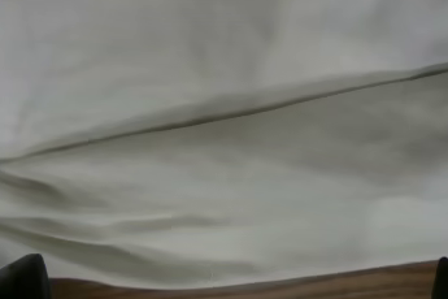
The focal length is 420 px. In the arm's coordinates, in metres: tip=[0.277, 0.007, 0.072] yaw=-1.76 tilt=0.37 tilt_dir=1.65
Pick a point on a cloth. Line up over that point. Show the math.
Cloth: pixel (192, 89)
Spot straight below the gripper: (329, 108)
Offset right in the image: about -0.061 m
Offset up in the image: about -0.002 m
Image right, in the arm's axes = (cos(yaw), sin(yaw)) = (cos(-1.76), sin(-1.76)) = (-0.188, -0.982)
Image up, in the arm's axes = (-sin(yaw), cos(yaw)) = (0.982, -0.188)
Move = offset right * image right + offset up * image up = -0.061 * (-0.188, -0.982) + (-0.002) * (0.982, -0.188) = (0.010, 0.060) m
New position = tip + move = (0.277, 0.007) + (0.010, 0.060) = (0.287, 0.067) m
Length of the move = sqrt(0.010^2 + 0.060^2) = 0.061 m
Lined up before the move (within 0.02 m)? 0.061 >= 0.02, so no
